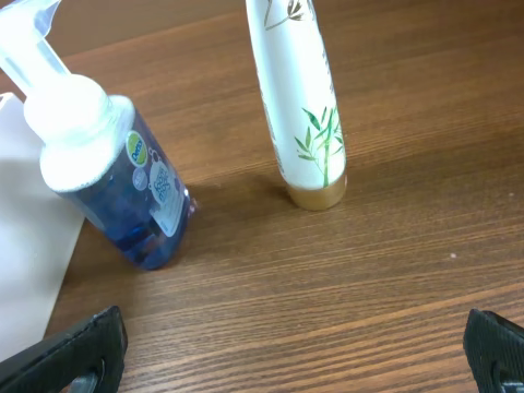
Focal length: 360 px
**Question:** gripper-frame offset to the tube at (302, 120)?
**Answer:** Left: 0.1 in / up: 1.0 in / forward: 5.2 in

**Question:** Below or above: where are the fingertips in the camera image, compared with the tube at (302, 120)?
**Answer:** Below

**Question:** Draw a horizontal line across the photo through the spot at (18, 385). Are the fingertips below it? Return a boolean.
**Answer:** False

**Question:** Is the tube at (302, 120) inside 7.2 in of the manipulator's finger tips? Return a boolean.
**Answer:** True

